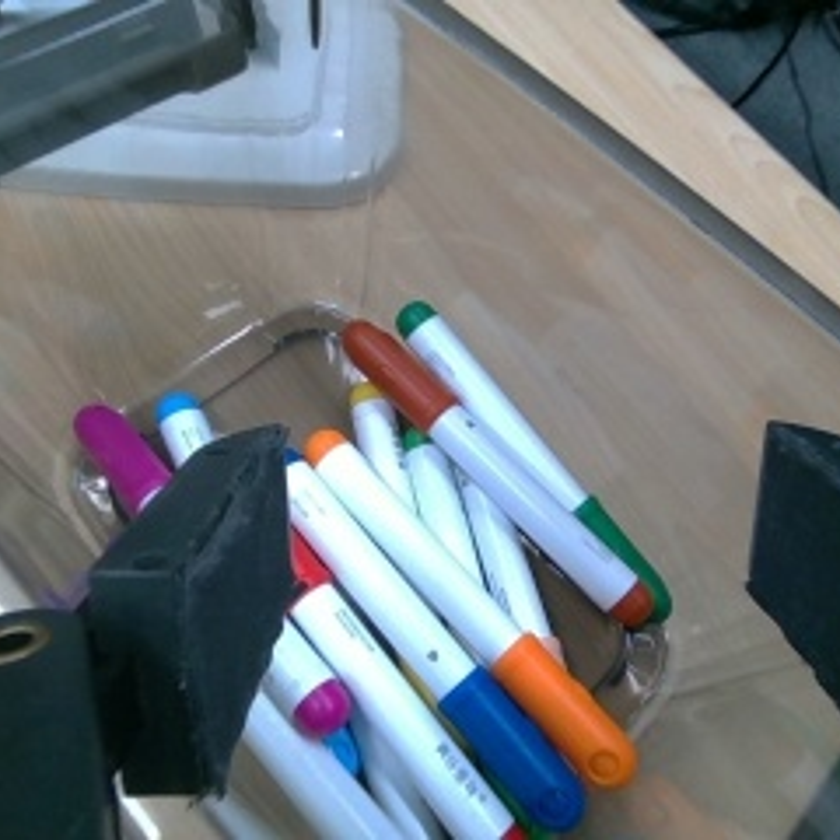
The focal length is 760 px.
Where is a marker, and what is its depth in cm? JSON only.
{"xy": [425, 400], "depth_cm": 25.1}
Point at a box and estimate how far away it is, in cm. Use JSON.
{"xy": [666, 292], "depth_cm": 20.3}
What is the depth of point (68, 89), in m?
0.181
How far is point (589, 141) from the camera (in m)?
0.188
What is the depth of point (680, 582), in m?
0.269
